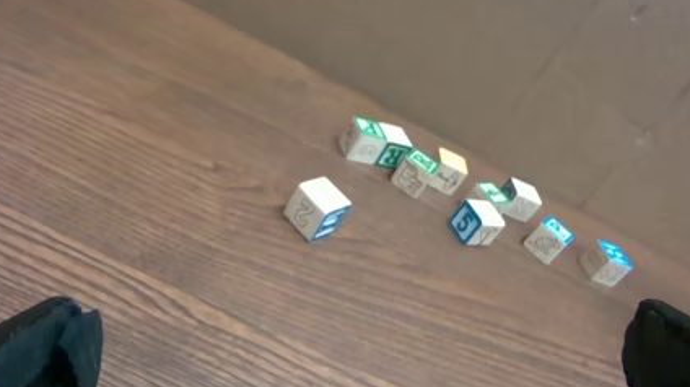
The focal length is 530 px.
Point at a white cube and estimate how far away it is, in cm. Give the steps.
Position in the image: (318, 205)
Edges: (296, 228), (336, 189)
Size in the image = √((336 − 296)² + (228 − 189)²) = 56 px
Real size ≈ 3.9 cm
Distance from the camera = focal length × real size ÷ size in the image = 530 × 3.9 ÷ 56 = 36.9 cm
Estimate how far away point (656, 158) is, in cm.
61.1
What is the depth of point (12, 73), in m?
0.366
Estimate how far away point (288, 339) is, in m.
0.296
